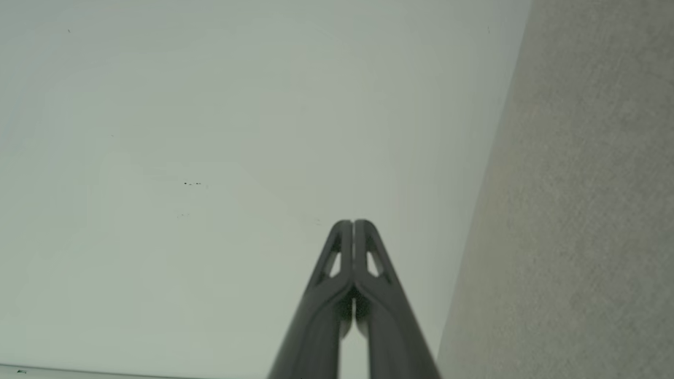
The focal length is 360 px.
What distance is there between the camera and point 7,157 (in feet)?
1.93

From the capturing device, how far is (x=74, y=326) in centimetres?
74.2

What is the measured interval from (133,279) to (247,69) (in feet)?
1.51

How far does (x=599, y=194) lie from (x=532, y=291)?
0.331 ft

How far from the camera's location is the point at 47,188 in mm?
607

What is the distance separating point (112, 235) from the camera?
0.64 m

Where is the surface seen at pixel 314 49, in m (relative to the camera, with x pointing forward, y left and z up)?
(0.500, 0.030, 0.190)

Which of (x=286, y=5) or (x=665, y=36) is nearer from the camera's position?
(x=665, y=36)

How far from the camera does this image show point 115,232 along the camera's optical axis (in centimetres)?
64.0

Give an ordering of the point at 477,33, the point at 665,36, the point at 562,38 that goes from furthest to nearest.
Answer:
the point at 477,33 > the point at 562,38 > the point at 665,36

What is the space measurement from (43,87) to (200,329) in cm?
50.9

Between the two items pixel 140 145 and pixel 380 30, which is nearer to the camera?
pixel 380 30

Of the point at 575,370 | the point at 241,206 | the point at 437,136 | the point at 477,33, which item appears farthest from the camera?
the point at 241,206

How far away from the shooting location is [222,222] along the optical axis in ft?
2.04

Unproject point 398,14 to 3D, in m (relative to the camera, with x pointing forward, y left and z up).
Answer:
(0.478, -0.081, 0.229)

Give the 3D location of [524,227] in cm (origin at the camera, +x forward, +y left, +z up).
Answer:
(28.0, -15.1, -3.1)

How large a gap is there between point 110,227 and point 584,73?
0.71 m

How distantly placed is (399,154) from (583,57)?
342 mm

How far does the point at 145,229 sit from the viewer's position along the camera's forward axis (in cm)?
63.5

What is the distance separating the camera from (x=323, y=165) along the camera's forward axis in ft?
1.85

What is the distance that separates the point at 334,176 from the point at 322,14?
22.8 cm

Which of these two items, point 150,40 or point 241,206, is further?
point 241,206

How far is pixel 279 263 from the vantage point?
25.90 inches
